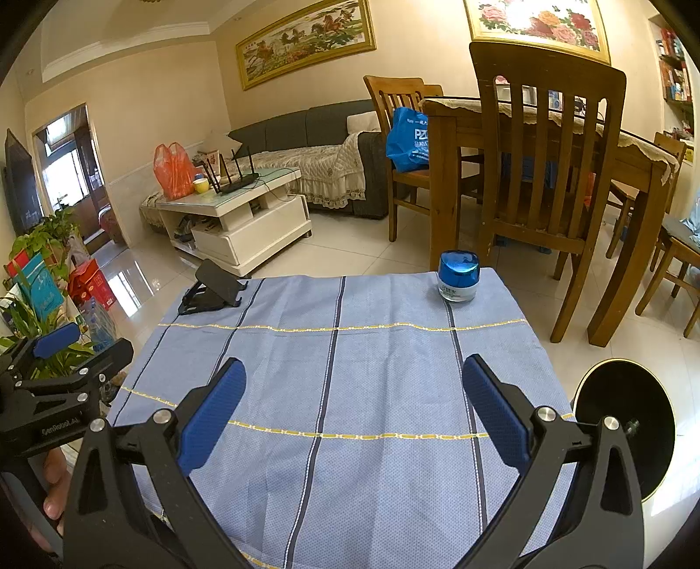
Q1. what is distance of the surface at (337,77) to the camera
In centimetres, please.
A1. 201.2 centimetres.

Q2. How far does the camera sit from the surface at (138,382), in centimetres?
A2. 31.4 centimetres.

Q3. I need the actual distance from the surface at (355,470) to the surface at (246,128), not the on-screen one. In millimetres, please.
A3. 3537 millimetres.

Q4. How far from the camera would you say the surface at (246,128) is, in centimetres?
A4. 273.9 centimetres.

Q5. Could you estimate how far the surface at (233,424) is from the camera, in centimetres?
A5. 26.0 centimetres.

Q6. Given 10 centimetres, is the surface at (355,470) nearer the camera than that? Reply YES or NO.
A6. NO.

